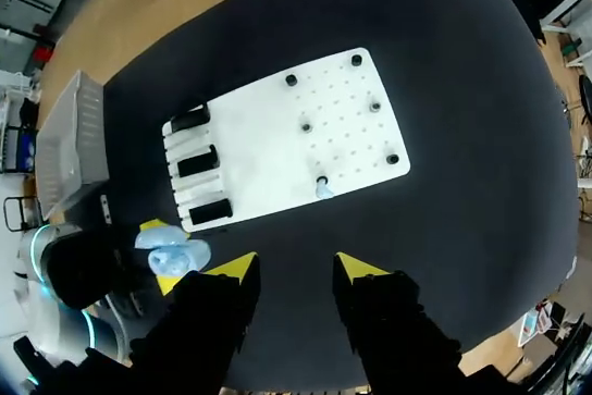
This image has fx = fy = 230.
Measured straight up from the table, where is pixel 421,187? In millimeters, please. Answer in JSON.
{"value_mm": 0}

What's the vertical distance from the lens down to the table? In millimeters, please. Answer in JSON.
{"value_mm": 260}

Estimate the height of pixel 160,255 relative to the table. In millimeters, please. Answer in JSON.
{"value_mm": 133}

